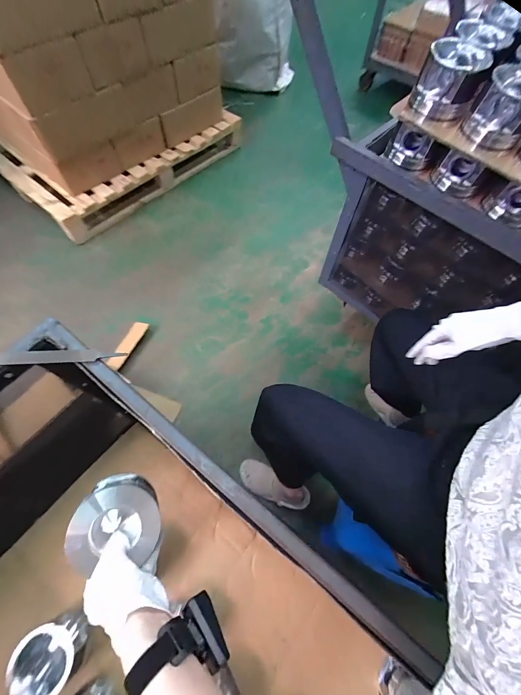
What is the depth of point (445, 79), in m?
0.524
